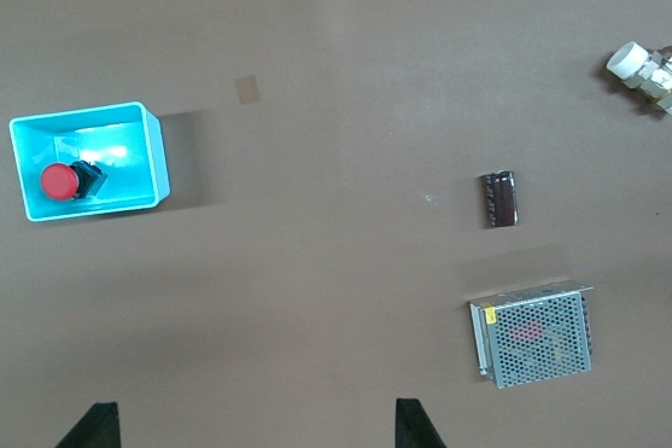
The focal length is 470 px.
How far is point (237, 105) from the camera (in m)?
0.54
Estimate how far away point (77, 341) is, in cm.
58.3
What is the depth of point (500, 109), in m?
0.53
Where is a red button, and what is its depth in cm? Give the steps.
Position in the image: (59, 181)
Endpoints: (46, 168), (72, 194)
Apparent size = √((72 − 46)² + (194 − 168)²) = 37 px
Real size ≈ 3.8 cm
Depth = focal length × real size ÷ apparent size = 470 × 3.8 ÷ 37 = 48.3 cm
